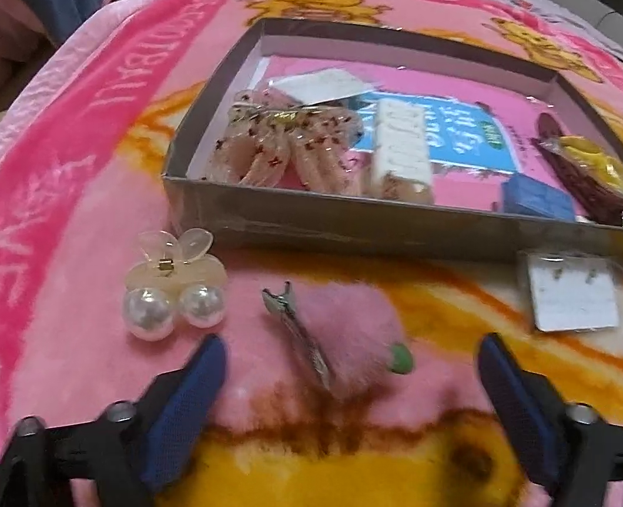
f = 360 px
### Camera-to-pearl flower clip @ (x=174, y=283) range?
5 in.

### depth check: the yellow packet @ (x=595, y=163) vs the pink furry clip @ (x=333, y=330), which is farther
The yellow packet.

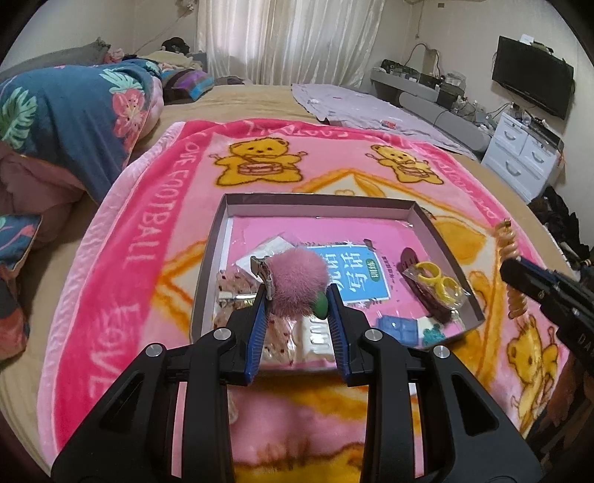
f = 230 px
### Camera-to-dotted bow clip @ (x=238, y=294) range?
8 in.

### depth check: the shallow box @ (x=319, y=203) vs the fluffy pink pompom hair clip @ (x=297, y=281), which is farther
The shallow box.

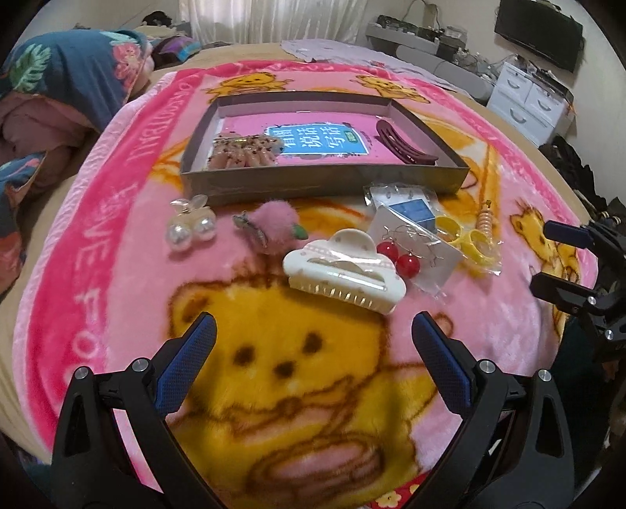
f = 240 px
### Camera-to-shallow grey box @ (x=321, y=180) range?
8 in.

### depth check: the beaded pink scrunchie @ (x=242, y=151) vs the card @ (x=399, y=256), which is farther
The beaded pink scrunchie.

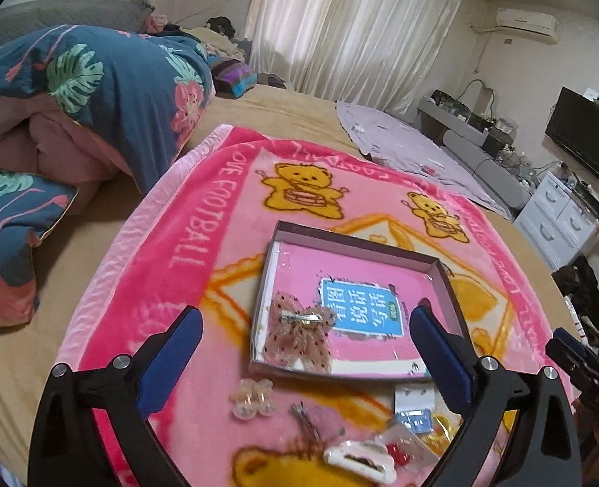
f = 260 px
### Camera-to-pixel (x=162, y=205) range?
15 in.

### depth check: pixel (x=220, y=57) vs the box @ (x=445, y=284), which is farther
Pixel (x=220, y=57).

